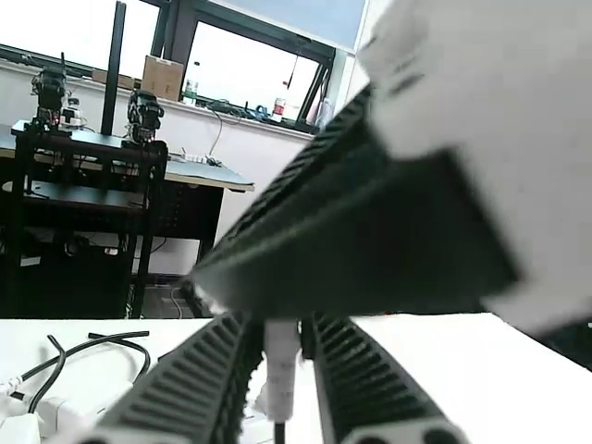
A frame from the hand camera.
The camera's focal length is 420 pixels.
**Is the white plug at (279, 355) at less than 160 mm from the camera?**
Yes.

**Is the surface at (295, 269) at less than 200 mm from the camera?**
Yes.

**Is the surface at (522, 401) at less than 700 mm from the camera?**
Yes.

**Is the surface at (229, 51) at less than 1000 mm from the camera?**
No.

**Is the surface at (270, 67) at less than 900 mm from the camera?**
No.

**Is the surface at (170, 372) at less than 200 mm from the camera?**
Yes.

